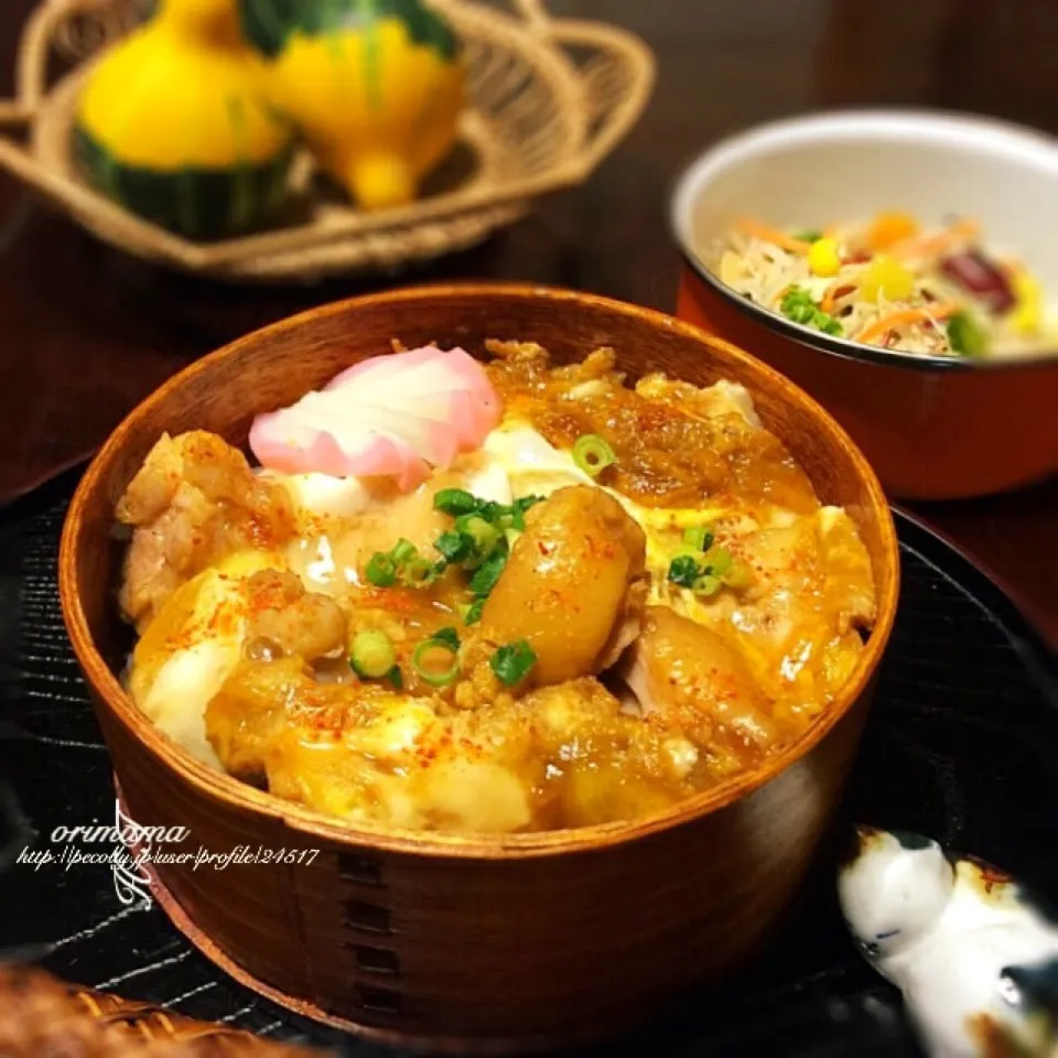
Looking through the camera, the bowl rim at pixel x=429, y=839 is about 28.9 centimeters away.
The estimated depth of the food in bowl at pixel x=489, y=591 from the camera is 33.7 centimeters.
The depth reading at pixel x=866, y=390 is 41.4 centimeters.
